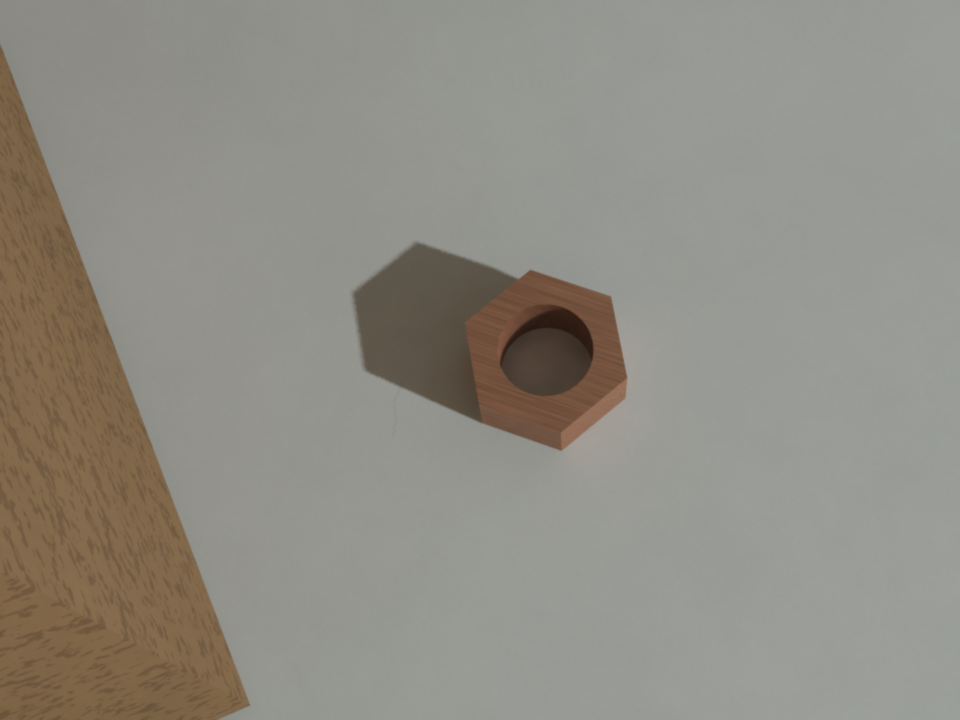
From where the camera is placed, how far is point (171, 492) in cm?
39.3

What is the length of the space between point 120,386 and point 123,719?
0.081m

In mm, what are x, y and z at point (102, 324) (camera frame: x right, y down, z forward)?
(-85, -8, 398)

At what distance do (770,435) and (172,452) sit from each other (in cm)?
13.2

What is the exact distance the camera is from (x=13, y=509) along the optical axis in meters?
0.236

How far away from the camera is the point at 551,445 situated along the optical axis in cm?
38.9

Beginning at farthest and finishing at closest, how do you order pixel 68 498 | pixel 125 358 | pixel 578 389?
pixel 125 358 → pixel 578 389 → pixel 68 498

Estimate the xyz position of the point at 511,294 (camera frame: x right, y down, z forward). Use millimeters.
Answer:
(7, -14, 384)

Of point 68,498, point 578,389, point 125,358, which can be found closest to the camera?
point 68,498

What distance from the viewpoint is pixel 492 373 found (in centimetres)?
37.9

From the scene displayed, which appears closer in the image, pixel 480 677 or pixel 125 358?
pixel 480 677

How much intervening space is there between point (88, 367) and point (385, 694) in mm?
94

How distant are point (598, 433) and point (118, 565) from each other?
0.131 m

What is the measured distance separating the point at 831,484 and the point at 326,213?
0.130m

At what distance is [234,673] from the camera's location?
1.231 ft

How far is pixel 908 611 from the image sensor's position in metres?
0.377

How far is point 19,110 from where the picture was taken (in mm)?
410

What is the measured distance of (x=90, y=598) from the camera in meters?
0.261

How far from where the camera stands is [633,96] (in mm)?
414

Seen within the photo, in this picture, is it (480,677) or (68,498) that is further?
(480,677)

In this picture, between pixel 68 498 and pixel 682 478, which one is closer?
pixel 68 498

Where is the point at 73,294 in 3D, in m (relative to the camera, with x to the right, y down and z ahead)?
(-0.085, -0.014, 0.373)

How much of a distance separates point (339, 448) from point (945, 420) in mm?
133
